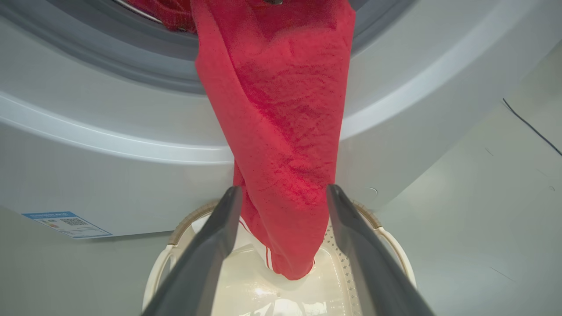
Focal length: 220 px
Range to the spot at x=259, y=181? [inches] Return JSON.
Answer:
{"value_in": 6.9}
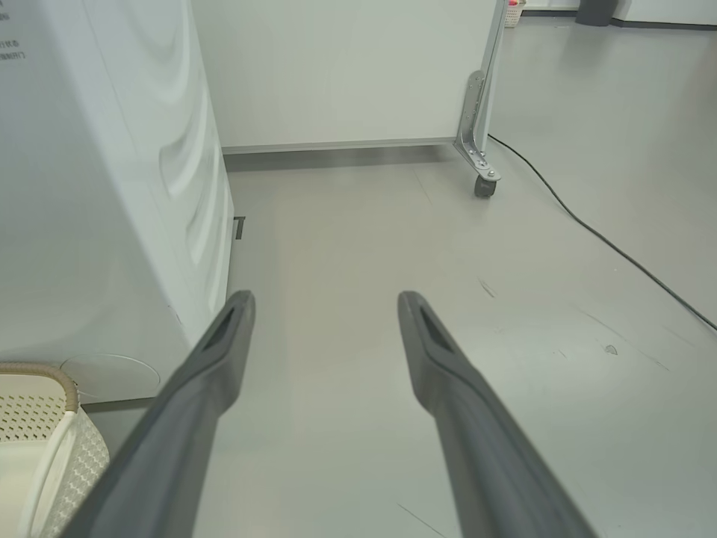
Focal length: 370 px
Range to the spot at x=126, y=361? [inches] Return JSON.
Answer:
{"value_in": 14.8}
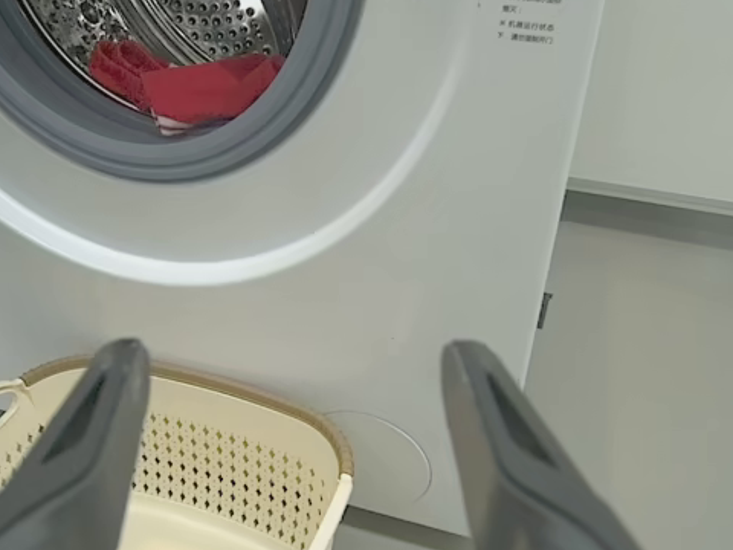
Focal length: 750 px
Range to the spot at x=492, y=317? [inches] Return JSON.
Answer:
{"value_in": 19.4}
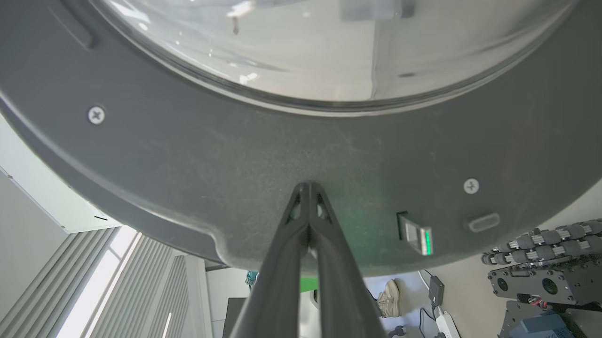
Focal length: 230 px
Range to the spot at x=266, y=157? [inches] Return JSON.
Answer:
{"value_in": 5.1}
